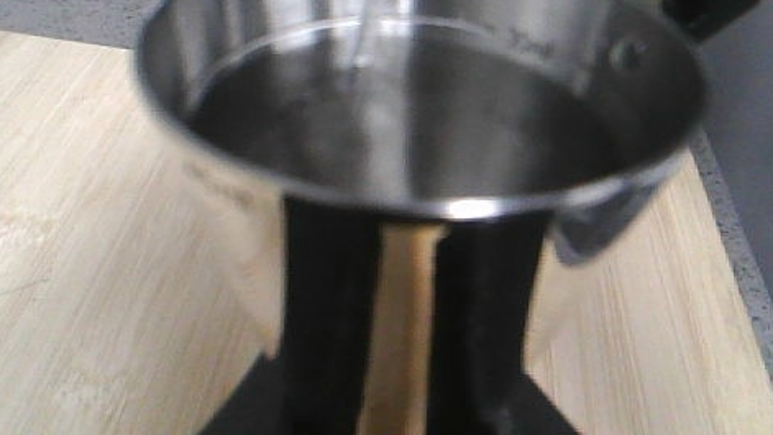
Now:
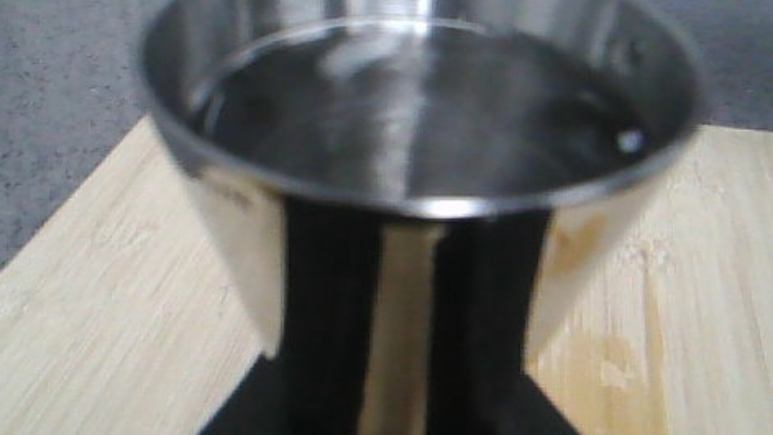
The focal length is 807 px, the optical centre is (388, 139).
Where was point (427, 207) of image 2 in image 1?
moved
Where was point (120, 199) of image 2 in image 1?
out of view
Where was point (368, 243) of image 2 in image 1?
on the gripper
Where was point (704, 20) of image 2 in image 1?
out of view
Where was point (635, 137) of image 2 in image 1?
moved
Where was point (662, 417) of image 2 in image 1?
hidden
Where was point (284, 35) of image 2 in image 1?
moved
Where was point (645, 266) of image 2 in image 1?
hidden
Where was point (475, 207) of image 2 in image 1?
moved
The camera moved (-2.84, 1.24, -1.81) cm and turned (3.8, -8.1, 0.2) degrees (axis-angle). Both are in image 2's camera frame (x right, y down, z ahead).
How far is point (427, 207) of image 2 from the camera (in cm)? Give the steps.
In image 1: it moved, so can't triangulate
Depth by eye ≈ 5.8 cm
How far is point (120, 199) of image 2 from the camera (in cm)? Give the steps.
In image 1: out of view, so can't triangulate
Depth by eye ≈ 27.4 cm
